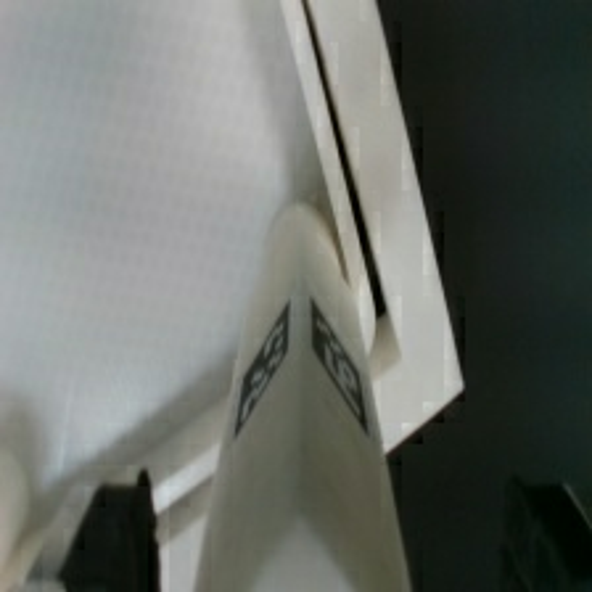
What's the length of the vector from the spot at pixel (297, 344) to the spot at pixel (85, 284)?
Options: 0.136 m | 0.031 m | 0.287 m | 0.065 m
0.136 m

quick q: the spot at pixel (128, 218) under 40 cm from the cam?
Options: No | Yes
Yes

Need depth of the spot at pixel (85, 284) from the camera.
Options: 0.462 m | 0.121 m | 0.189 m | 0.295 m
0.189 m

